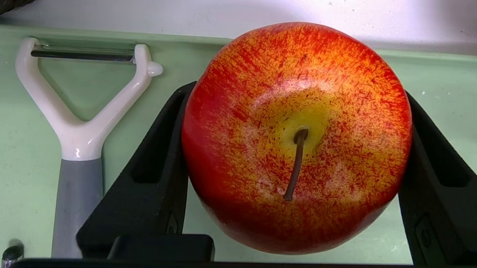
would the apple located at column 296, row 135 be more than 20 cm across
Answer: no
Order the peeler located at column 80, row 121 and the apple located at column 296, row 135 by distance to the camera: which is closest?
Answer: The apple, by the look of it.
